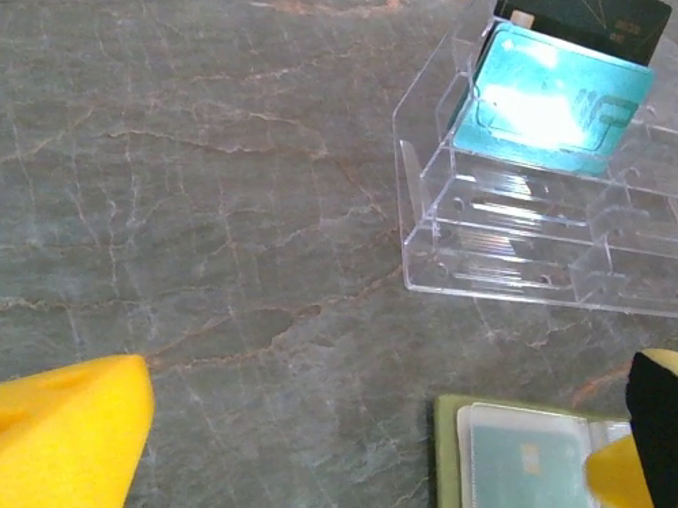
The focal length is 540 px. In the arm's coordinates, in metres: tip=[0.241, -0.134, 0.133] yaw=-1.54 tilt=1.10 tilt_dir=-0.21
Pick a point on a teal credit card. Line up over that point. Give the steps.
Teal credit card: pixel (553, 102)
Where the gripper would land: (241, 459)
Gap right in the picture ≈ 0.102 m
Gap up in the picture ≈ 0.140 m
Picture right, in the arm's axes = (cos(yaw), sin(yaw)) = (cos(-1.54), sin(-1.54)) = (0.031, -1.000)
Picture up, in the arm's axes = (-sin(yaw), cos(yaw)) = (1.000, 0.031)
Move = gap right × picture right + gap up × picture up = 0.102 × (0.031, -1.000) + 0.140 × (1.000, 0.031) = (0.143, -0.098) m
Goal = tip + move = (0.241, -0.134) + (0.143, -0.098) = (0.384, -0.232) m
Length of the move = √(0.143² + (-0.098)²) = 0.173 m
Lined up to begin with (within 0.02 m)? 0.173 ≥ 0.02, so no
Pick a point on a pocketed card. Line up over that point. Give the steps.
Pocketed card: pixel (577, 7)
Where the gripper would land: (241, 459)
Gap right in the picture ≈ 0.102 m
Gap up in the picture ≈ 0.174 m
Picture right, in the arm's axes = (cos(yaw), sin(yaw)) = (cos(-1.54), sin(-1.54)) = (0.031, -1.000)
Picture up, in the arm's axes = (-sin(yaw), cos(yaw)) = (1.000, 0.031)
Move = gap right × picture right + gap up × picture up = 0.102 × (0.031, -1.000) + 0.174 × (1.000, 0.031) = (0.177, -0.097) m
Goal = tip + move = (0.241, -0.134) + (0.177, -0.097) = (0.418, -0.231) m
Length of the move = √(0.177² + (-0.097)²) = 0.202 m
Lined up to begin with (within 0.02 m)? 0.202 ≥ 0.02, so no
